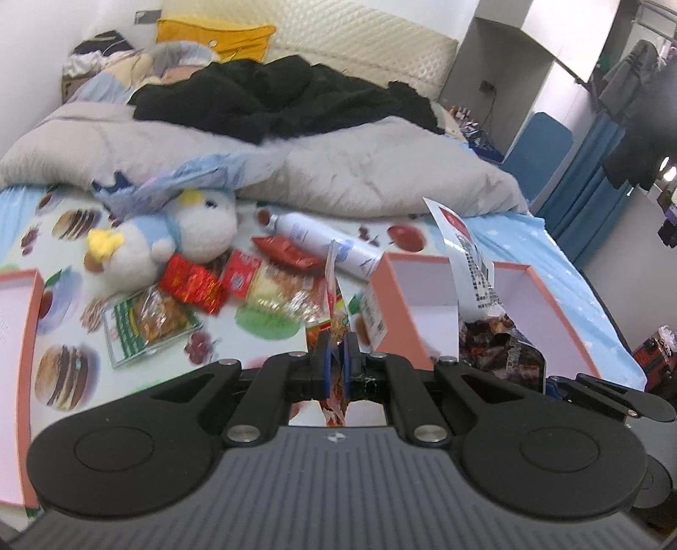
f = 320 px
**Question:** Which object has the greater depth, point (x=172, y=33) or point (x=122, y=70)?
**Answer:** point (x=172, y=33)

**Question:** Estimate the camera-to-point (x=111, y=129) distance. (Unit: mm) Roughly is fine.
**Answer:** 535 millimetres

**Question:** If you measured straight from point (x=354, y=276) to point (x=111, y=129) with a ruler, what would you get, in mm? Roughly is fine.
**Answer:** 637 millimetres

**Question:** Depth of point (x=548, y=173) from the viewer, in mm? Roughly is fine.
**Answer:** 1512 millimetres

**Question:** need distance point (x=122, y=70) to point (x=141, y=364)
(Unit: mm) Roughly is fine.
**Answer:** 1191 millimetres

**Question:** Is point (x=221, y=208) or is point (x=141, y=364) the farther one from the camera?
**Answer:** point (x=221, y=208)

